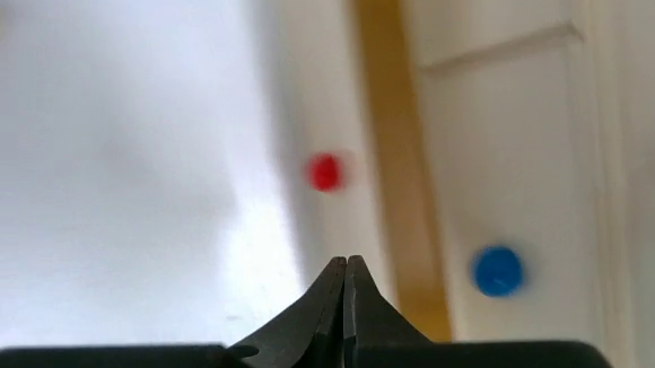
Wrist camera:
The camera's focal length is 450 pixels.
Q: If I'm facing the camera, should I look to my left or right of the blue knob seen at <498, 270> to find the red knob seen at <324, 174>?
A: right
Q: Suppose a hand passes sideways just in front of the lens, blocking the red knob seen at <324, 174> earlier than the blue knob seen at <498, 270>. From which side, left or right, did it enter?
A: left
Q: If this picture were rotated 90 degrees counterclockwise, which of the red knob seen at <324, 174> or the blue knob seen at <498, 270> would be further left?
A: the red knob
